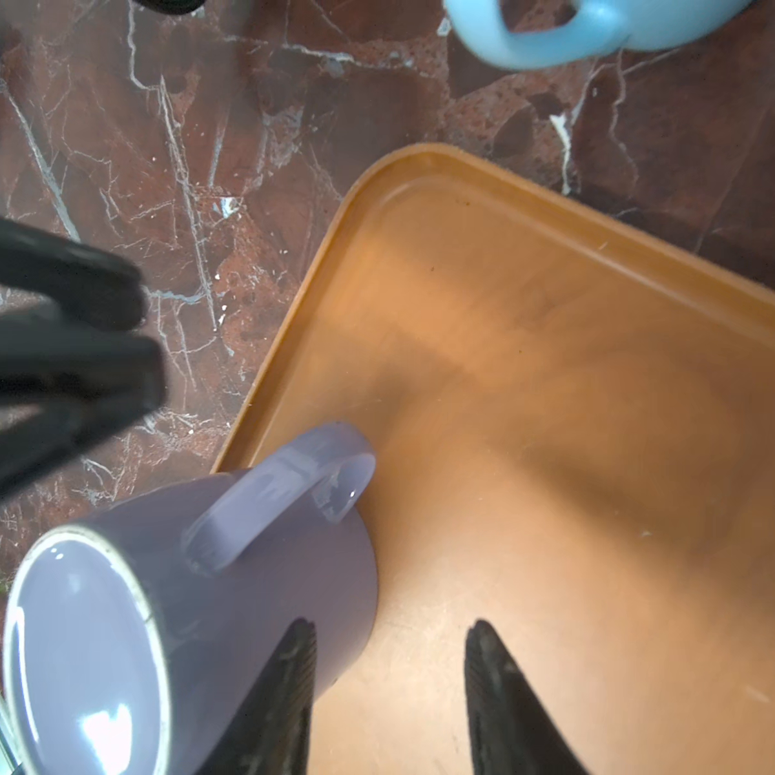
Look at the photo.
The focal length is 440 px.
Would moving the blue mug @ (639,25) left or right bring it to the horizontal centre of the image?
left

which way do i move the gripper sideways to get away from the orange tray @ (682,480)?
left

Down or up in the picture: which way must the blue mug @ (639,25) go to end up at the orange tray @ (682,480)?
down

